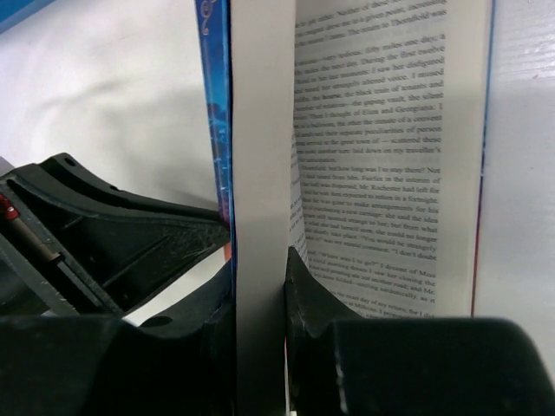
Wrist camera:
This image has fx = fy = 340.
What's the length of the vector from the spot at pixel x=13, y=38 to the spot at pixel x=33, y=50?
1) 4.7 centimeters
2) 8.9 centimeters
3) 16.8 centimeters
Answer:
1
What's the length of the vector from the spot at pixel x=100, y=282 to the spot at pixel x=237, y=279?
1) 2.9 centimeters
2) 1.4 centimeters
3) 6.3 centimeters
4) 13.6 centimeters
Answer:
4
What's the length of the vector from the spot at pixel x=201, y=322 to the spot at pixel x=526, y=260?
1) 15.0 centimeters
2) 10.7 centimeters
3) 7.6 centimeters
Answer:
1
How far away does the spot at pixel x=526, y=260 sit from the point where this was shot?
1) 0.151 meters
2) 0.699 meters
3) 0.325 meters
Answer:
1
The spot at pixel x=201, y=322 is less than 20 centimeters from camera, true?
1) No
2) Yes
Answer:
2
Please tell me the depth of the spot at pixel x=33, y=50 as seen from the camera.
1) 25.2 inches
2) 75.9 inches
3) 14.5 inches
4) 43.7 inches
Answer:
3
